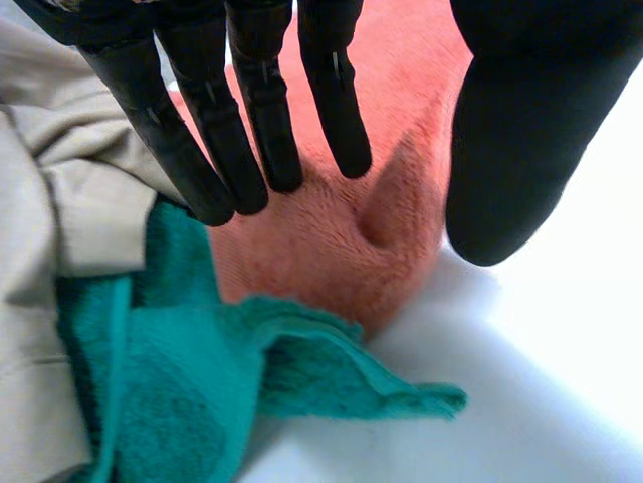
Question: What is the Euclidean distance between pixel (187, 236) and pixel (141, 275)? (Unit: centimetres) Number only.
Answer: 2.9

Question: ok so pixel (198, 244) and pixel (93, 350), which one is further away from the camera in this shot
Answer: pixel (198, 244)

Question: pixel (143, 272) further than 8 centimeters from cam
(Y/N)
Answer: Y.

